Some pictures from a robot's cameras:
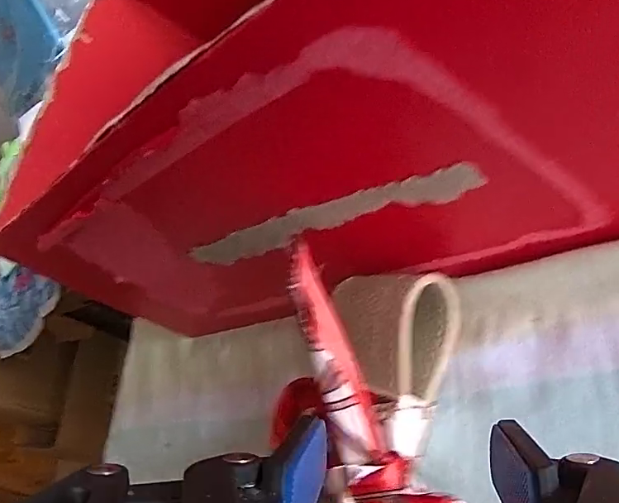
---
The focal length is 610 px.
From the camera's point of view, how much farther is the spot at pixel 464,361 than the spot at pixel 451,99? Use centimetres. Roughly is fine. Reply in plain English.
It's 7cm farther away.

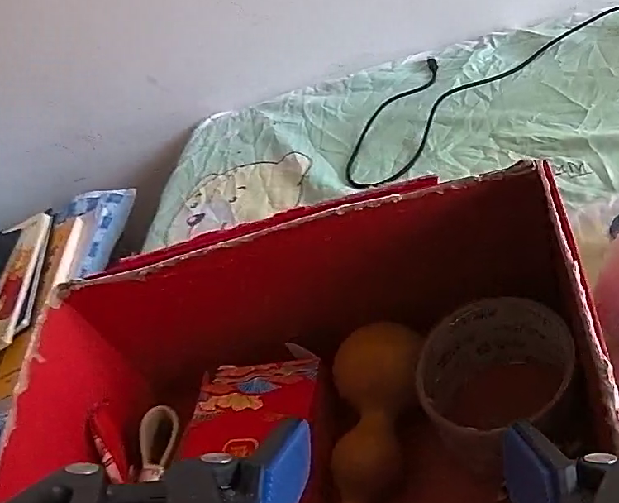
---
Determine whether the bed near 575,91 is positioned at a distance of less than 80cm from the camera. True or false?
True.

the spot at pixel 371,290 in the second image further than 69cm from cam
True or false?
False.

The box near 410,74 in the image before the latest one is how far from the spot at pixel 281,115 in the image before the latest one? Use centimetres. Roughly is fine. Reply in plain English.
~4cm

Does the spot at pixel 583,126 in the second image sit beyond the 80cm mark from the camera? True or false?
False.

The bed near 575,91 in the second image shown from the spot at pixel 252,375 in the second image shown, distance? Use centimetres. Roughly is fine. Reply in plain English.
Around 38cm, point to point.

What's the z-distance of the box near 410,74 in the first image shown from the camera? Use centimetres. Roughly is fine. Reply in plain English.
That's 13cm.

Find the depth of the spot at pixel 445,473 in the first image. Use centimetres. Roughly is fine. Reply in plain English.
About 19cm from the camera.

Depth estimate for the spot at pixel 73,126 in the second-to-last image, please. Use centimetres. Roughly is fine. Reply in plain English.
Maybe 32cm.

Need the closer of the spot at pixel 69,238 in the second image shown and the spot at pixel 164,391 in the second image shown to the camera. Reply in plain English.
The spot at pixel 164,391 in the second image shown is in front.

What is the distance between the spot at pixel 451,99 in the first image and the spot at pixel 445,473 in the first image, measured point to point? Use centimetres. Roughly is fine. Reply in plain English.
Looks like 12cm.

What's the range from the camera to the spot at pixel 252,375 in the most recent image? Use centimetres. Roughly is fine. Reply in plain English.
It's about 36cm away.

